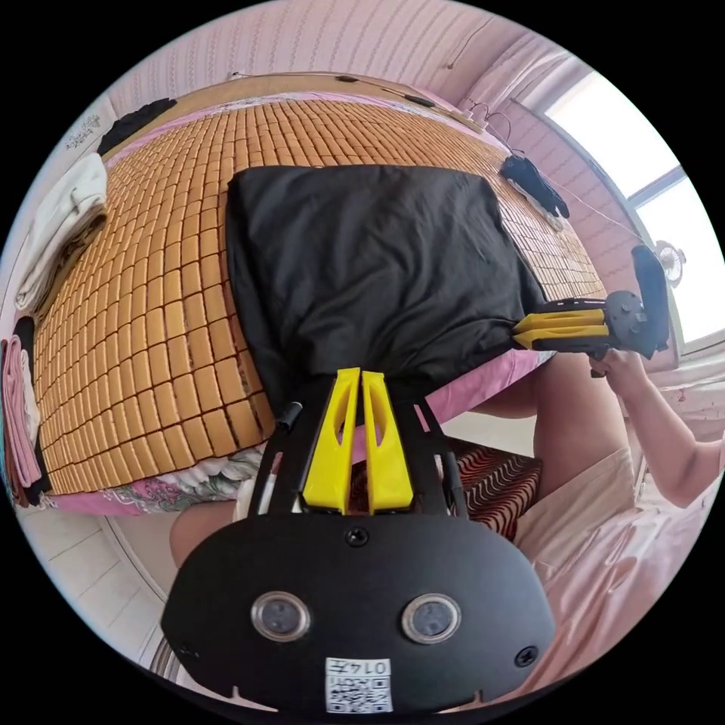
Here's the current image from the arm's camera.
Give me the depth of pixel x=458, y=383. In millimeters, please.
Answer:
Maybe 309 mm.
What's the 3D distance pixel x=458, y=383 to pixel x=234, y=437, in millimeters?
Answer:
312 mm or so.
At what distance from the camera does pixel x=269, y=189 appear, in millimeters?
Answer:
It's roughly 237 mm from the lens.
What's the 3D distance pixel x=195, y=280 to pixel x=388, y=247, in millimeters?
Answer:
Somewhere around 278 mm.
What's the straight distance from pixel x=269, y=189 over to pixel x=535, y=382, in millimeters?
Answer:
The distance is about 749 mm.
